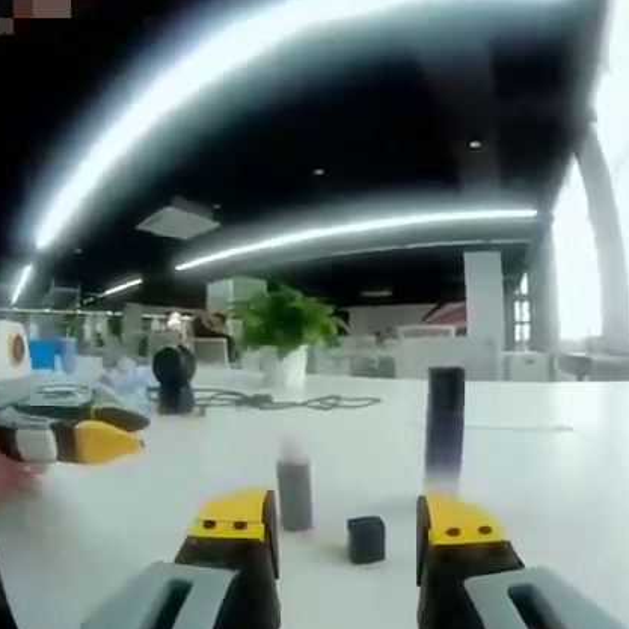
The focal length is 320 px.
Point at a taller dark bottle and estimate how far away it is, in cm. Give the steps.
Location: (445, 421)
Edge pixels: (425, 424), (463, 425)
Span in pixels = sqrt((463 - 425)^2 + (425 - 424)^2) = 38 px
True span ≈ 3.1 cm
Distance = focal length * true span / span in pixels = 320 * 3.1 / 38 = 26.1 cm
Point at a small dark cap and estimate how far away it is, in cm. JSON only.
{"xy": [367, 539], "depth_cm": 17.8}
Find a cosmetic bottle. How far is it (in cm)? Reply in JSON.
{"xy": [294, 492], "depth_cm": 21.8}
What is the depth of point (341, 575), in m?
0.16
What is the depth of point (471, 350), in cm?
143.9
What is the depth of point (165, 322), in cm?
470.6
